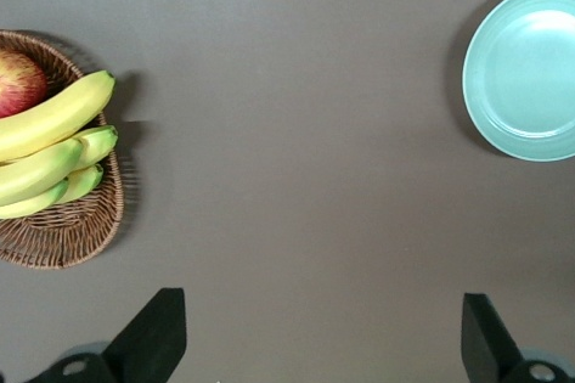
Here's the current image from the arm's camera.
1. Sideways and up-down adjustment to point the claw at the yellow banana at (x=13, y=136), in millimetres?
left: 322 / up: 41
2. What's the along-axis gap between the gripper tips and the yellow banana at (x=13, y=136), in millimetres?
295
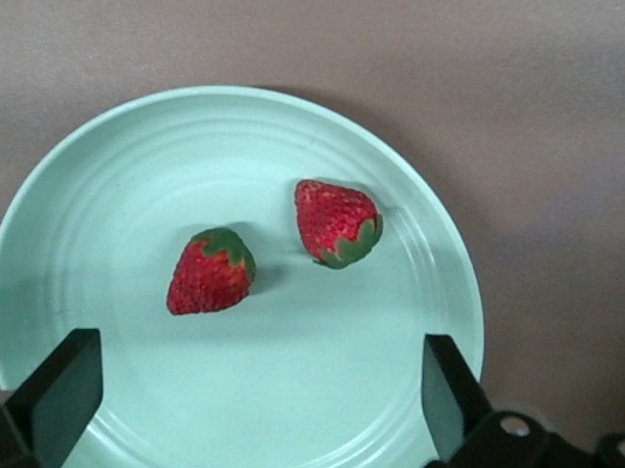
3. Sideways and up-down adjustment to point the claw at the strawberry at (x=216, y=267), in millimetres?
left: 20 / up: 18
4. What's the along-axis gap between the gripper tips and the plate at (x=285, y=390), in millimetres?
71
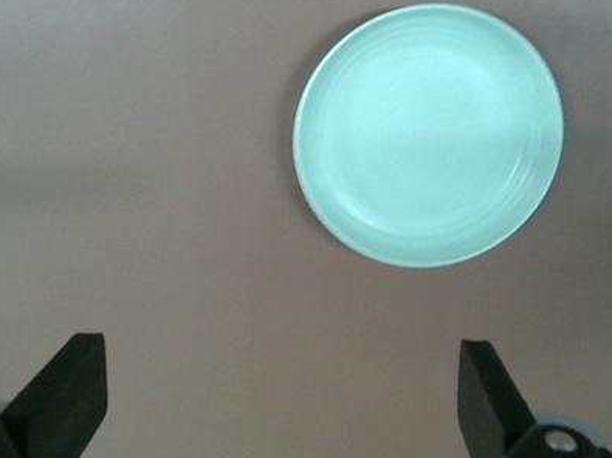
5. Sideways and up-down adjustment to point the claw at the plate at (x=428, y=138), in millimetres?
right: 93 / up: 42
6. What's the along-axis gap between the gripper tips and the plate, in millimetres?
304
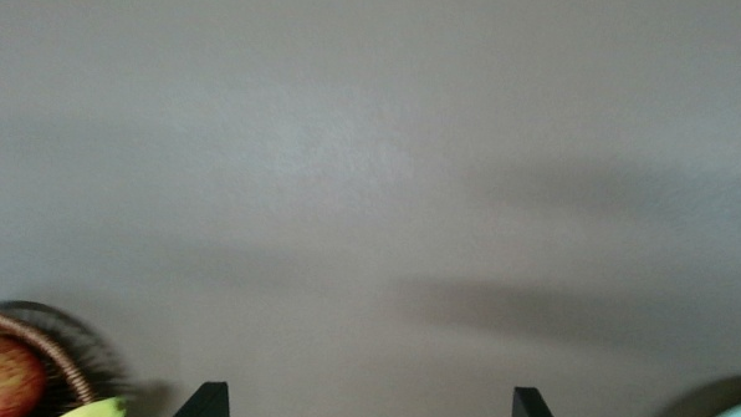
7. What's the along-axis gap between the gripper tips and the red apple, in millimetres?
179
